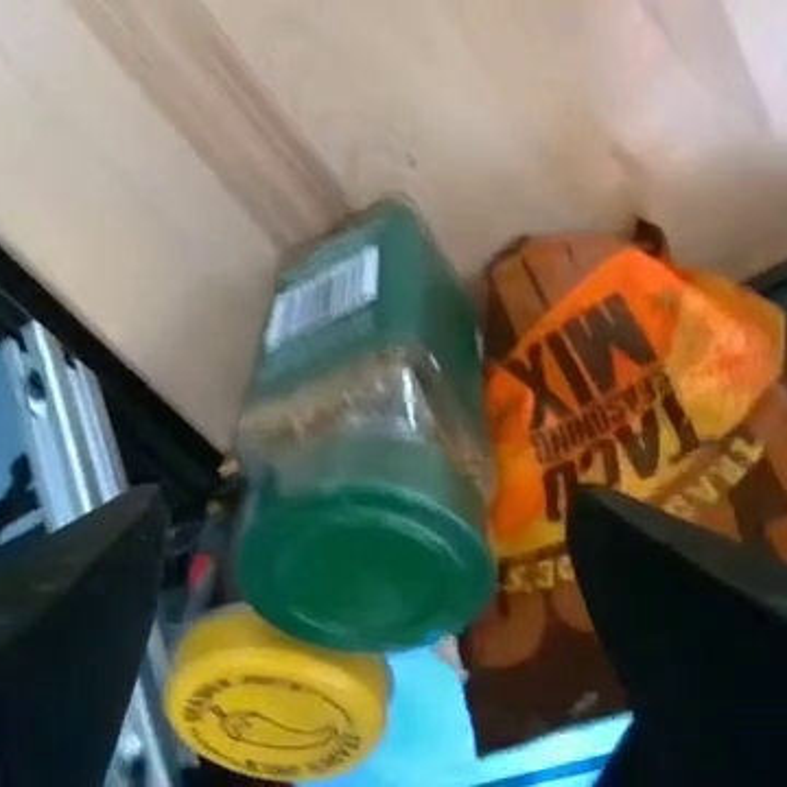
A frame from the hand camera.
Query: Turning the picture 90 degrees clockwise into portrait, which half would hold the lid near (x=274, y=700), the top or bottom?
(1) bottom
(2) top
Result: 2
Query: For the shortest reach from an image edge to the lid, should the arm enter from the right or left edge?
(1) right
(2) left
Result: 2
